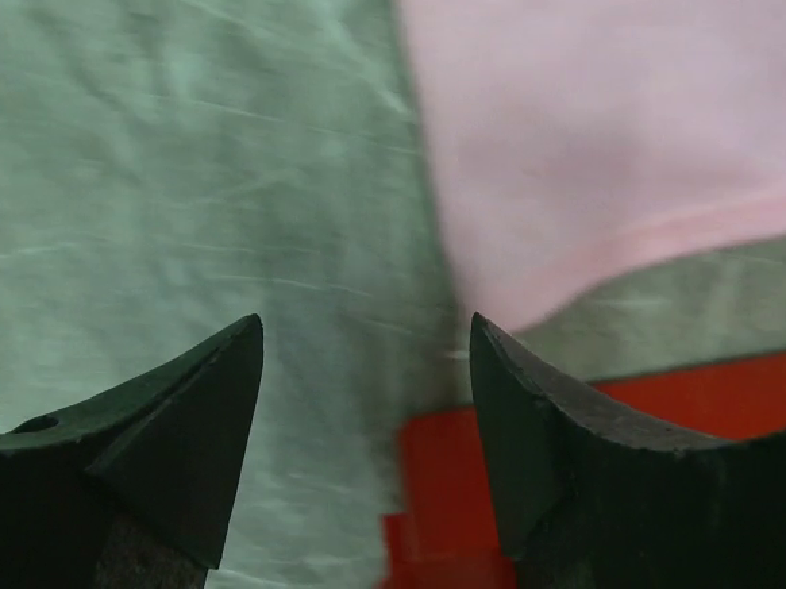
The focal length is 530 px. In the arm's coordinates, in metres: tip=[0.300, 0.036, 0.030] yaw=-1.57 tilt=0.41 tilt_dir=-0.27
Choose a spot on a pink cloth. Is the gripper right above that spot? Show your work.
Pink cloth: at (609, 85)
Going straight down, the gripper lands at: (357, 290)
Error right in the picture ~ 0.071 m
Error up in the picture ~ 0.062 m
Picture right, in the arm's axes = (cos(yaw), sin(yaw)) = (cos(-1.57), sin(-1.57)) = (0.001, -1.000)
Picture up, in the arm's axes = (-sin(yaw), cos(yaw)) = (1.000, 0.001)
Move = error right * picture right + error up * picture up = 0.071 * (0.001, -1.000) + 0.062 * (1.000, 0.001) = (0.062, -0.071) m
Goal = tip + move = (0.300, 0.036) + (0.062, -0.071) = (0.362, -0.035) m
Distance to move = sqrt(0.062**2 + (-0.071)**2) = 0.094 m
Lined up (within 0.02 m)? 0.094 >= 0.02, so no
